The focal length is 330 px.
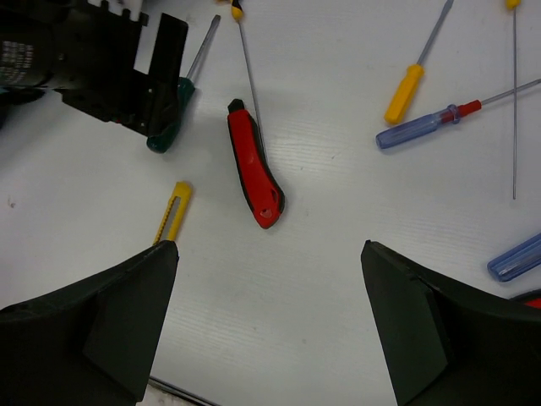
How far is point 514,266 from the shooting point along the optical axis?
0.292 m

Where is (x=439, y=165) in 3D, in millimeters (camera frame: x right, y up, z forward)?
(172, 36, 332)

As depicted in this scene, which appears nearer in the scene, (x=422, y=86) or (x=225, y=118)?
(x=422, y=86)

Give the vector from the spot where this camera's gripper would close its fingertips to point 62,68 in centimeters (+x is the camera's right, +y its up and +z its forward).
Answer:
(-13.4, 10.8, 6.7)

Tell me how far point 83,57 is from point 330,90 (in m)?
0.247

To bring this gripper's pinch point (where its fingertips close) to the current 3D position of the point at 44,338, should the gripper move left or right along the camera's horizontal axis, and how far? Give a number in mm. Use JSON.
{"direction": "left", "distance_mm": 43}

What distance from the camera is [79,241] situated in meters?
0.423

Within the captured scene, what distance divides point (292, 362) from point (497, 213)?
9.73 inches

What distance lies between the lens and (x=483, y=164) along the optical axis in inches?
12.68

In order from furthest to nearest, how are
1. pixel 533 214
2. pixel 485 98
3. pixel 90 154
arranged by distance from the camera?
pixel 90 154
pixel 485 98
pixel 533 214

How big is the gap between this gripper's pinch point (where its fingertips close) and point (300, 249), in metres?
0.209

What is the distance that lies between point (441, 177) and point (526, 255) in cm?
9.9

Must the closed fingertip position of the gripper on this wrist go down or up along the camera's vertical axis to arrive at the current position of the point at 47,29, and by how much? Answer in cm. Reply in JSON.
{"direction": "up", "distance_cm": 12.5}

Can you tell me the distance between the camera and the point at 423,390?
0.291ft

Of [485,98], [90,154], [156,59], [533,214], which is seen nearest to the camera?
[156,59]

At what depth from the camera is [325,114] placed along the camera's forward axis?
1.214 ft

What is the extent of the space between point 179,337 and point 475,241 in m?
0.322

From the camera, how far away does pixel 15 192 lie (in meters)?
0.463

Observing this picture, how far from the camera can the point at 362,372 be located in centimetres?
32.0

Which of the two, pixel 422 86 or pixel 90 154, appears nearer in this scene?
pixel 422 86

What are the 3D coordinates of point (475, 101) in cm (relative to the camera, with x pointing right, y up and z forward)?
(20.3, 9.8, 32.1)

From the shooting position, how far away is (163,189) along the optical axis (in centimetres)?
40.5

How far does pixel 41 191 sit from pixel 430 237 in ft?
1.603

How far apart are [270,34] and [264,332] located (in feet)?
1.135

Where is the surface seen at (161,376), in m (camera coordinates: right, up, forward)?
(-0.118, -0.196, 0.369)

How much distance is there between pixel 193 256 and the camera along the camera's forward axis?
382 millimetres
